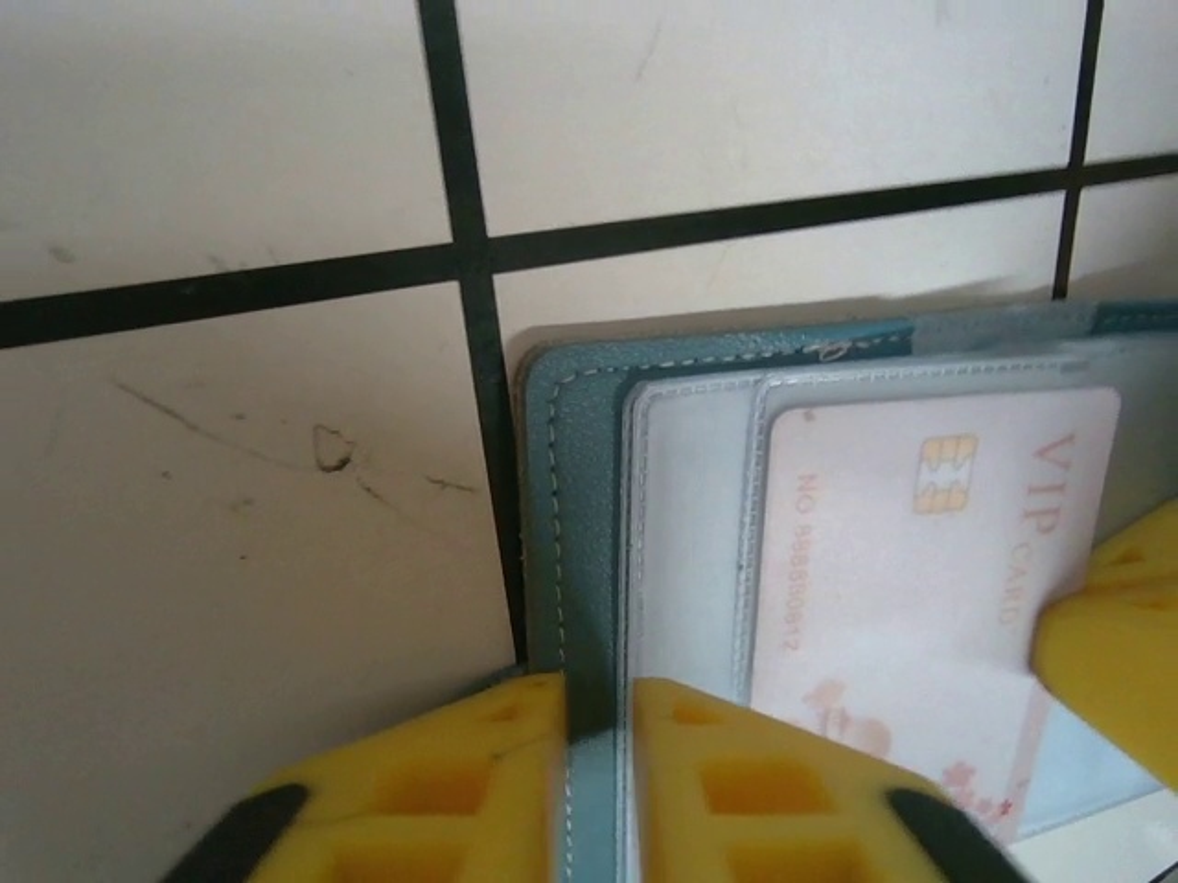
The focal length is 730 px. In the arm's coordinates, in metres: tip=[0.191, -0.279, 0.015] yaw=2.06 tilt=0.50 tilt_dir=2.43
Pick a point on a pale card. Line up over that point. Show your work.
Pale card: at (923, 554)
Where the gripper would land: (589, 702)
Error right in the picture ≈ 0.050 m
Error up in the picture ≈ 0.014 m
Picture right, in the arm's axes = (cos(yaw), sin(yaw)) = (cos(2.06), sin(2.06)) = (-0.470, 0.883)
Picture up, in the arm's axes = (-sin(yaw), cos(yaw)) = (-0.883, -0.470)
Move = error right × picture right + error up × picture up = 0.050 × (-0.470, 0.883) + 0.014 × (-0.883, -0.470) = (-0.036, 0.038) m
New position = tip + move = (0.191, -0.279) + (-0.036, 0.038) = (0.155, -0.241) m
Distance to move = √((-0.036)² + 0.038²) = 0.052 m
Lined up before moving (within 0.02 m)? 0.052 ≥ 0.02, so no
